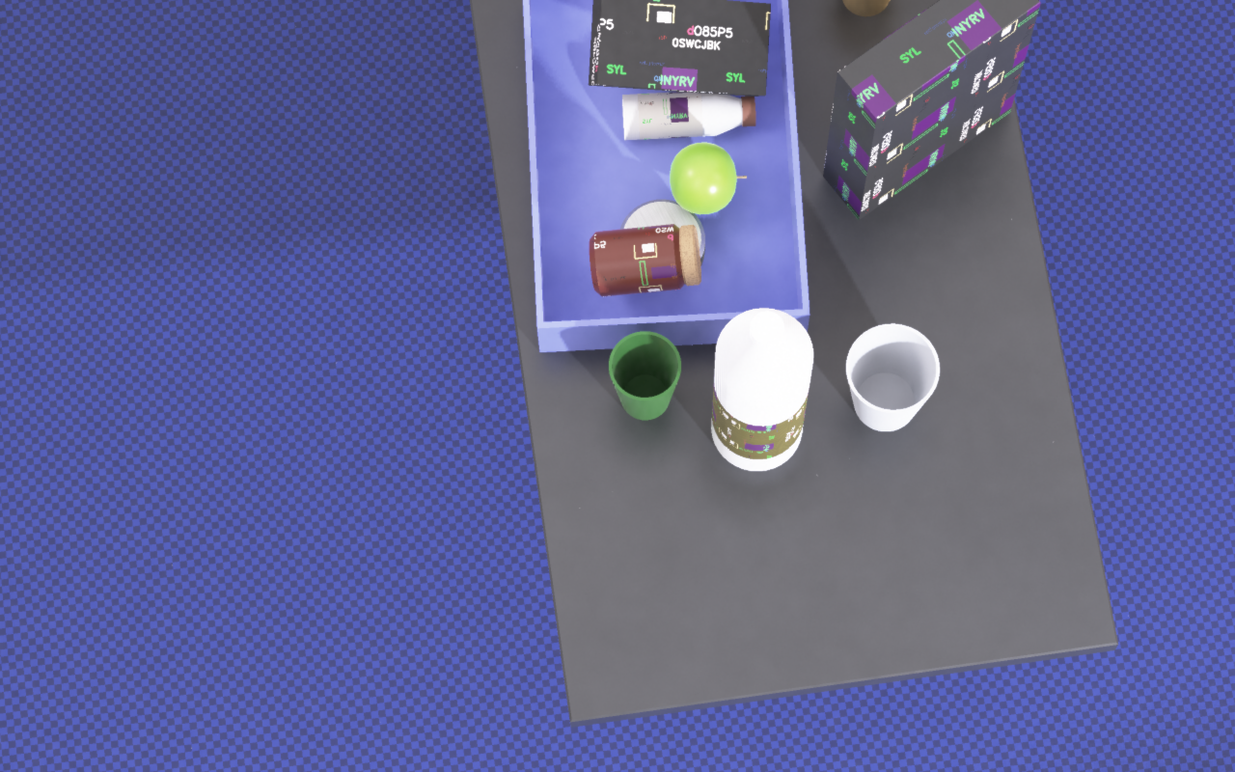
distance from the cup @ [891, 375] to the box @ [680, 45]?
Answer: 1.2 ft
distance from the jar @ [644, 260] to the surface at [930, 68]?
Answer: 1.1 ft
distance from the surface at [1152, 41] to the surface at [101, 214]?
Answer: 4.2 ft
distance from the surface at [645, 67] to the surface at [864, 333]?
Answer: 1.1 ft
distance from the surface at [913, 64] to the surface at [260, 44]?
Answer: 3.9 ft
